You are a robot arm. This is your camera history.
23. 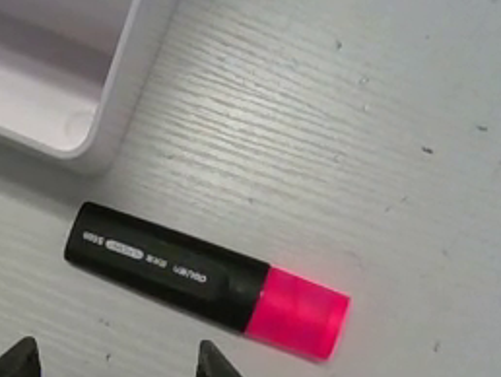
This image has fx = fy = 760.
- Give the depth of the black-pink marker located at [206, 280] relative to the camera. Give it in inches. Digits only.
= 10.9
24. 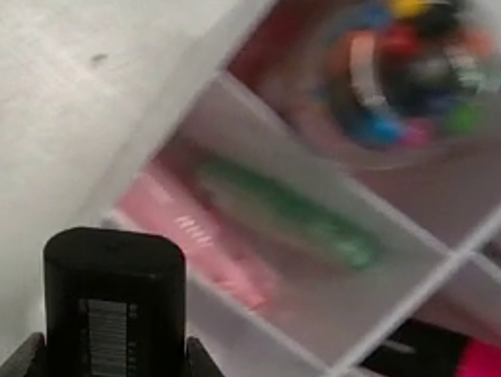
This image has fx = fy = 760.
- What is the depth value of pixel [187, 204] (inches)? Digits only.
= 12.8
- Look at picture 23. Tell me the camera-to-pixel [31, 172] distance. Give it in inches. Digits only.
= 11.3
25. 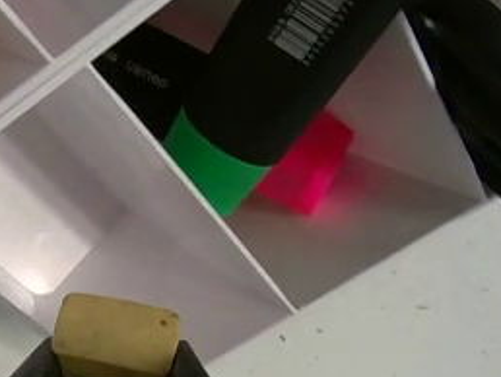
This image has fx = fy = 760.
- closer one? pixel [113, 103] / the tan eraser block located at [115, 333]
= tan eraser block located at [115, 333]
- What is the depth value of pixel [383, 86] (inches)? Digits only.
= 7.3
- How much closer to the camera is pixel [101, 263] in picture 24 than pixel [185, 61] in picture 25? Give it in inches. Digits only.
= 3.5
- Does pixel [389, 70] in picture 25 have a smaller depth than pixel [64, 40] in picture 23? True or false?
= true
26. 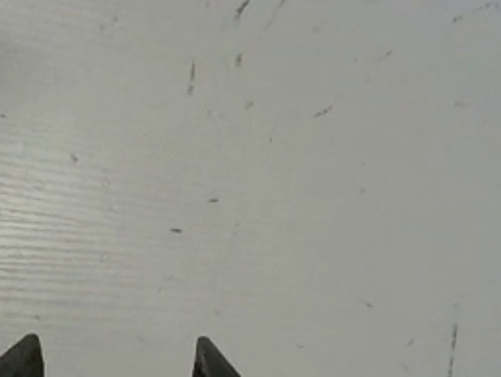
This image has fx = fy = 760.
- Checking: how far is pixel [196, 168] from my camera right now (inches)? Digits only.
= 13.1
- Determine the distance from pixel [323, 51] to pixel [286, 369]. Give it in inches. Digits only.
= 5.9
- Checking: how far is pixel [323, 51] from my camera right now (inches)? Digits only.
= 14.7
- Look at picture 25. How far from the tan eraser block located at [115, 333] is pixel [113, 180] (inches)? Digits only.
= 4.3
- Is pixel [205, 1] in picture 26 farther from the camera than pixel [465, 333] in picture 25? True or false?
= false
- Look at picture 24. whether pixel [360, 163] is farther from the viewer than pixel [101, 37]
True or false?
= false
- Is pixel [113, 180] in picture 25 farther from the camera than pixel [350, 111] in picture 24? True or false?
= true
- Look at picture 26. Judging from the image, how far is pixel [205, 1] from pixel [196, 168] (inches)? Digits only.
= 3.1
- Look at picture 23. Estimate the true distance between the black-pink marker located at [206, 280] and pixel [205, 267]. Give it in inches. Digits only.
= 0.2
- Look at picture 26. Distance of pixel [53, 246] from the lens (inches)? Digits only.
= 11.8
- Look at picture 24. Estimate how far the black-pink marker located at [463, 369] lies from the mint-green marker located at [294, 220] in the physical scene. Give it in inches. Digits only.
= 3.6
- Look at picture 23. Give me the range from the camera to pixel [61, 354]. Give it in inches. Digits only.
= 11.1
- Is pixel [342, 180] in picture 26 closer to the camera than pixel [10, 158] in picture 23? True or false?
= false
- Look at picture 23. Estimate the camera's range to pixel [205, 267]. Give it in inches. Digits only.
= 10.9
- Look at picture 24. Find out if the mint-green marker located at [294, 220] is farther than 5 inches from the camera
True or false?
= true
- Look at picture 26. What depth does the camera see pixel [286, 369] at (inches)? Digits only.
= 12.9
